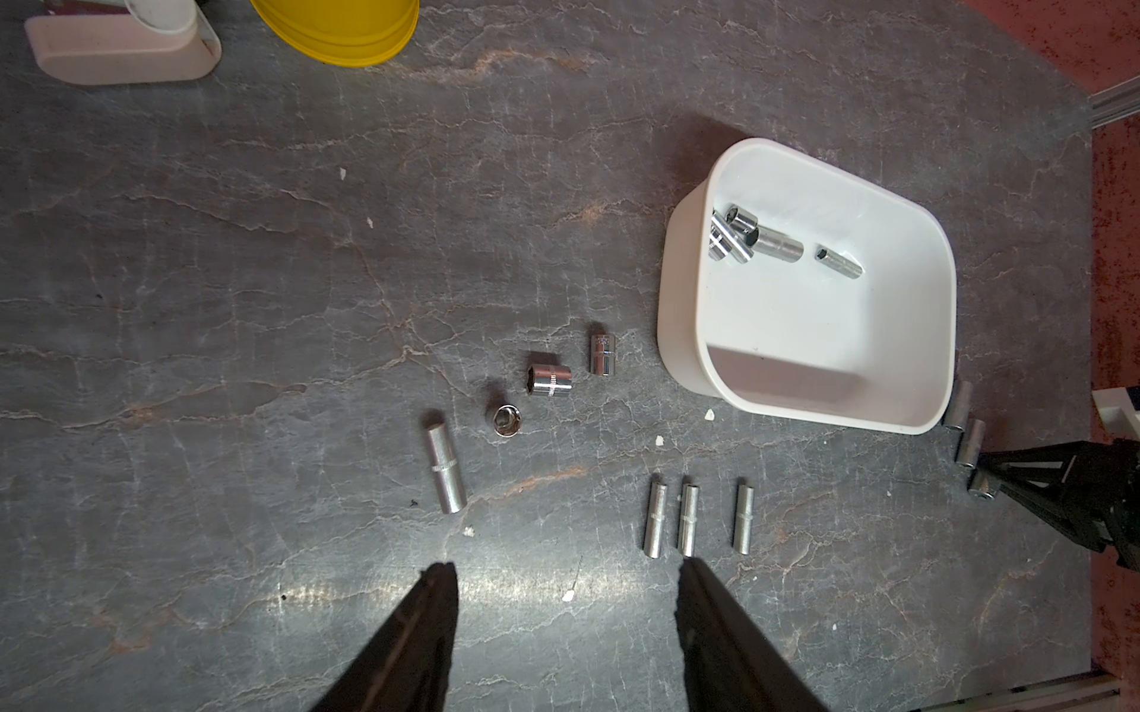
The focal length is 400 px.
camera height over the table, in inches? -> about 10.1 inches
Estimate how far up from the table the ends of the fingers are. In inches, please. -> about 6.5 inches
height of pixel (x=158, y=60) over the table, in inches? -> about 0.7 inches
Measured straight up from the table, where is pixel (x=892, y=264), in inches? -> about 1.2 inches
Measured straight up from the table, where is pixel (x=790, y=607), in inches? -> about 0.0 inches
